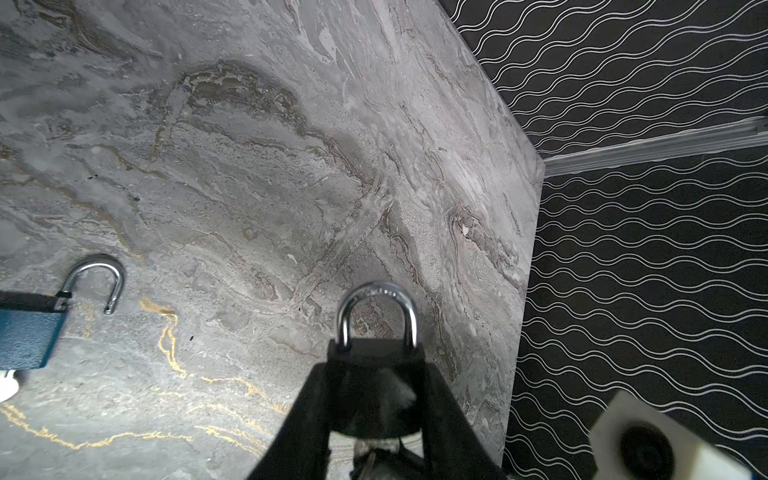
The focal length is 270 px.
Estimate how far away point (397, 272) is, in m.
0.39
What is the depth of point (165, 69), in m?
0.23
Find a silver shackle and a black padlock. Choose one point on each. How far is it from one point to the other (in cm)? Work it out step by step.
Silver shackle: at (372, 289), depth ≈ 8.5 cm
Black padlock: at (374, 369), depth ≈ 7.9 cm
Offset across the image ≈ 2.1 cm
Depth offset = 8.5 − 7.9 = 0.6 cm
Straight-line distance = √(offset across the image² + depth offset²) = √(2.1² + 0.6²) = 2.2 cm
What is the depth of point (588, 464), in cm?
49.9
